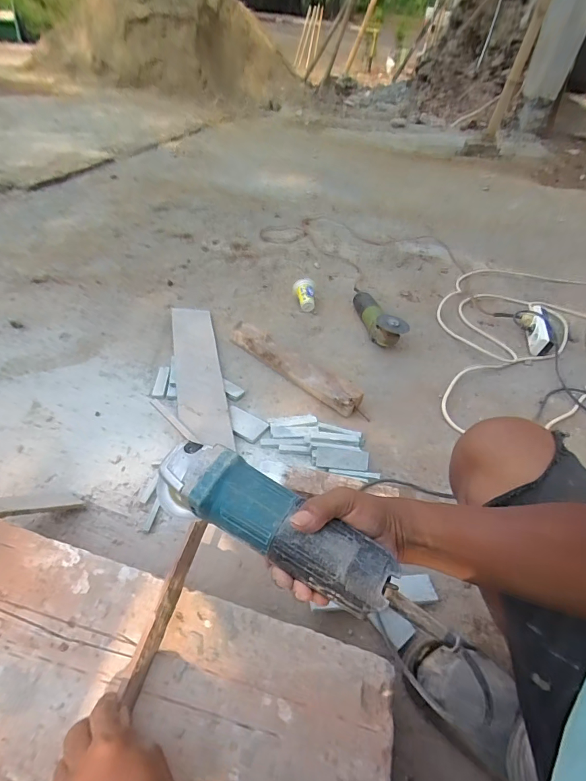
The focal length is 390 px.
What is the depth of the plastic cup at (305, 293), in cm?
119.3
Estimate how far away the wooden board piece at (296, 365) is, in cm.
95.1
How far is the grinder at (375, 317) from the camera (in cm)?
111.2
